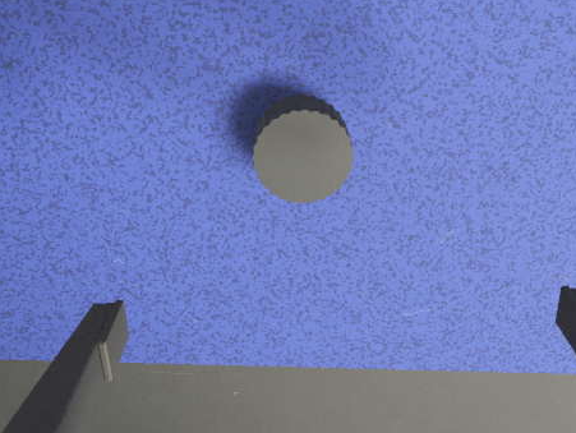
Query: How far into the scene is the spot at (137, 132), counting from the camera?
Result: approximately 20.7 cm
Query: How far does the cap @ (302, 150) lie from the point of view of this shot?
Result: approximately 19.4 cm
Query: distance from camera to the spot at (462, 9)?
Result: approximately 19.1 cm
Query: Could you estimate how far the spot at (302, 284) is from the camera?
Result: approximately 23.6 cm
